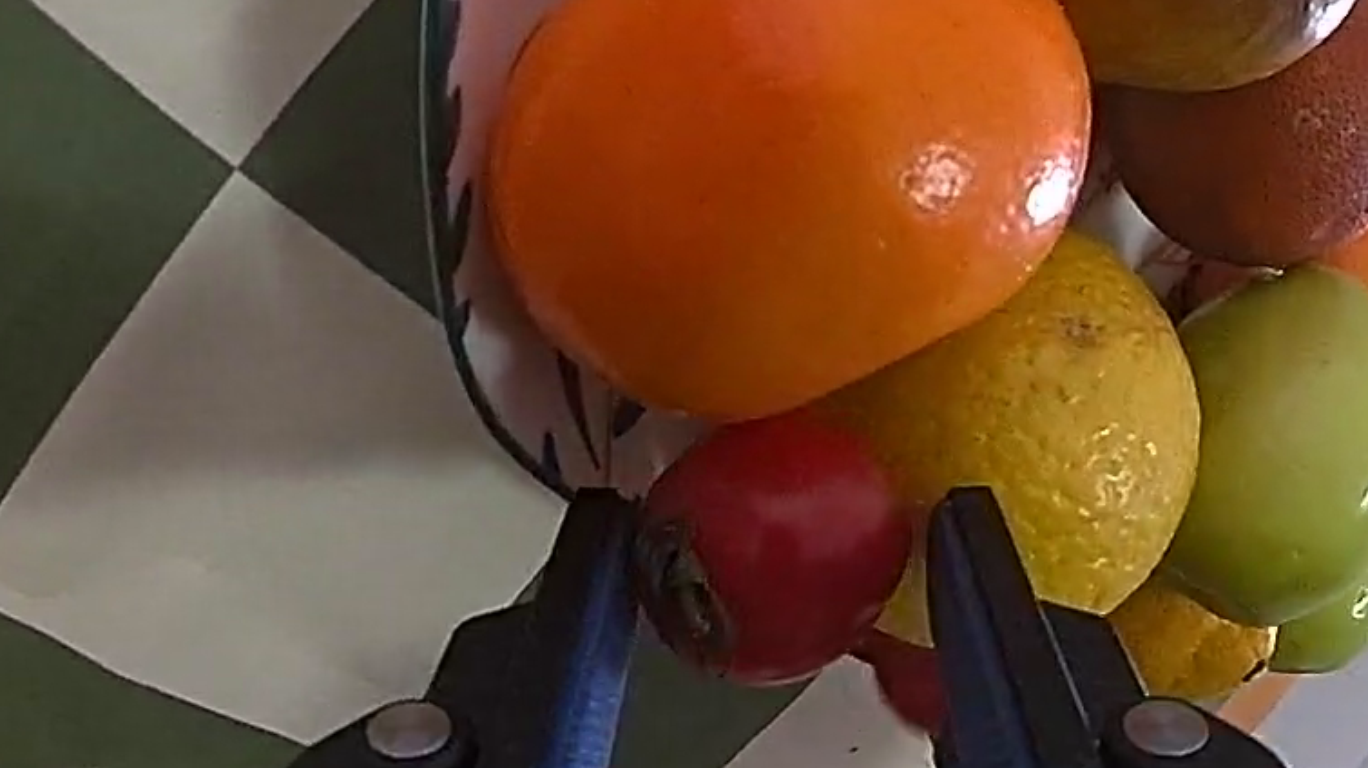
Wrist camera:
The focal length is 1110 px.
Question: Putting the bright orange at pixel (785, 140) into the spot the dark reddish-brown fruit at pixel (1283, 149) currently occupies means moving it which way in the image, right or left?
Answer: right

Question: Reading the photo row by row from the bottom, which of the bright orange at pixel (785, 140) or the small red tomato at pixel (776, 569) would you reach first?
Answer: the small red tomato

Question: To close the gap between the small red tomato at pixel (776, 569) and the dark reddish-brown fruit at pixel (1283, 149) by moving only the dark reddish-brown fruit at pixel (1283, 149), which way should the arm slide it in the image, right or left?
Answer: left

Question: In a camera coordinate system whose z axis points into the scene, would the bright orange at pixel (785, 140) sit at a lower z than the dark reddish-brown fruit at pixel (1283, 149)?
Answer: yes

